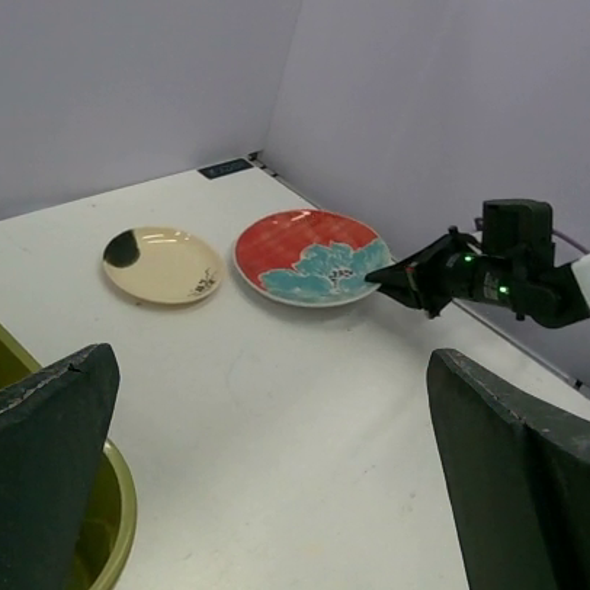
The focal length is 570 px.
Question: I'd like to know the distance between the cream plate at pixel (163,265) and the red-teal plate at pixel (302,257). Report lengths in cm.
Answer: 20.1 cm

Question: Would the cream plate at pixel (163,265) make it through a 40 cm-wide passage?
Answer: yes

